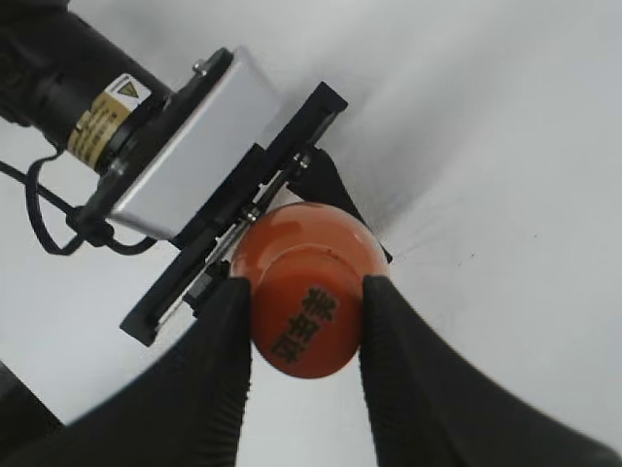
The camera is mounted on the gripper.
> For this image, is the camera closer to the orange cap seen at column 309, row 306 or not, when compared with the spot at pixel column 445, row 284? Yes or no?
yes
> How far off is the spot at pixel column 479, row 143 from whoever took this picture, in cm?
35.6 cm
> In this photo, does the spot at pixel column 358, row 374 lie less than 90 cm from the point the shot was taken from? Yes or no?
yes
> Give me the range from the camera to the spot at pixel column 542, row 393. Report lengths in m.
0.354 m
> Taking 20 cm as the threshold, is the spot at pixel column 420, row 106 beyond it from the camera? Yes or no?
yes
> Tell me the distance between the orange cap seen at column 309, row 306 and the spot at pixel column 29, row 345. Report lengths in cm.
32.1 cm
